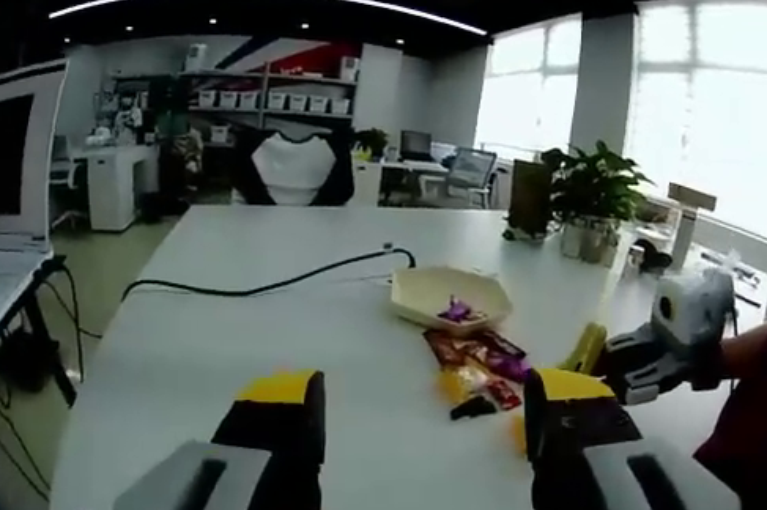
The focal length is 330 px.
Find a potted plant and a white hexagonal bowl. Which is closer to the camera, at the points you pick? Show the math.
Potted plant: at (594, 189), depth ≈ 92.4 cm
White hexagonal bowl: at (422, 288), depth ≈ 59.4 cm
Compare the depths: 59.4 < 92.4
Answer: white hexagonal bowl
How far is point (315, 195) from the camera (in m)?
1.162
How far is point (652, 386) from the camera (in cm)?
21.6
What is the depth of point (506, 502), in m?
0.203
